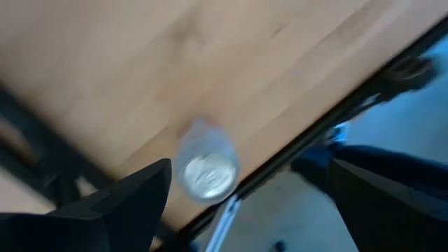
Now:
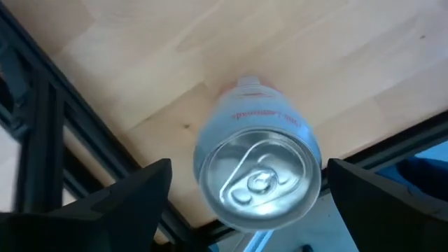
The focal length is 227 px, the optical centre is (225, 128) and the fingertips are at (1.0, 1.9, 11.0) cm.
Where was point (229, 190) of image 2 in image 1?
[194, 185]
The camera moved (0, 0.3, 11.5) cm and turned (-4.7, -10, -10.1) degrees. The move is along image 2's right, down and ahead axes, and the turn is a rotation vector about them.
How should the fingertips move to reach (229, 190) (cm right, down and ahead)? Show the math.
Match in image 1: (194, 185)
Lens distortion: small
Without the rotation = (194, 185) rotated by (4.7, 10, 10.1) degrees = (226, 162)
Shift in y = 162 - 190 = -28 px
Pixels from centre = 162 - 128 = 34 px
Depth = (focal length × move down - pixels from centre × move ahead) / shift = (227 × 0.3 - 34 × 11.5) / (-28) = (68.1 - 391) / (-28) = -322.9 / (-28) = 11.5 cm
Right of the camera = (x - centre x) × depth / focal length = (229 - 225) × 11.5 / 227 = 0.2 cm
Down from the camera = (y - centre y) × depth / focal length = (190 - 128) × 11.5 / 227 = 3.1 cm
Offset = (right, down, depth) - fingertips = (0.2, 3.1, 11.5) - (1.0, 1.9, 11.0) = (-0.8, 1.2, 0.5) cm
Between the fingers? maybe
